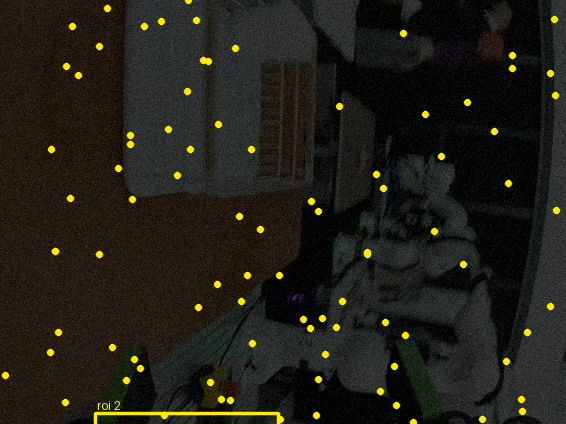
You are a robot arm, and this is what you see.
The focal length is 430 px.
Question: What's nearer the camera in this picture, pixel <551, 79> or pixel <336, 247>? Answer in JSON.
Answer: {"value": "pixel <336, 247>"}

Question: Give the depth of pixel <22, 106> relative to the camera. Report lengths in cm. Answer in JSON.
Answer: {"value_cm": 36.4}

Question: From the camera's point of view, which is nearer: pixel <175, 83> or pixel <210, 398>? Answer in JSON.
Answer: {"value": "pixel <175, 83>"}

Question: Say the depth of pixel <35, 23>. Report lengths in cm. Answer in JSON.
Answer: {"value_cm": 36.1}

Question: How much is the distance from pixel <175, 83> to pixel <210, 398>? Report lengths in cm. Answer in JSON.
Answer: {"value_cm": 67.8}

